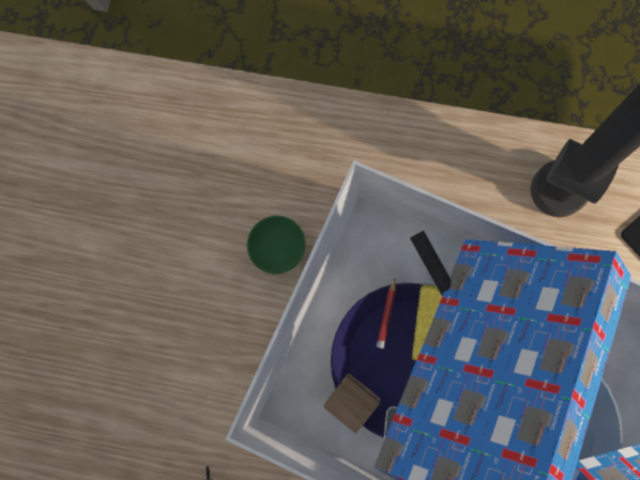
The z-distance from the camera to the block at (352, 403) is 39.1 in.
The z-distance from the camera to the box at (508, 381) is 30.3 in.
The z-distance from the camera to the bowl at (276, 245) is 44.2 in.
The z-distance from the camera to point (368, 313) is 42.8 in.
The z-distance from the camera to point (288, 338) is 39.9 in.
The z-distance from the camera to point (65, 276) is 45.2 in.
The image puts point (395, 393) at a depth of 42.1 in.
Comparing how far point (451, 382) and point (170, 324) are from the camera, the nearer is point (451, 382).
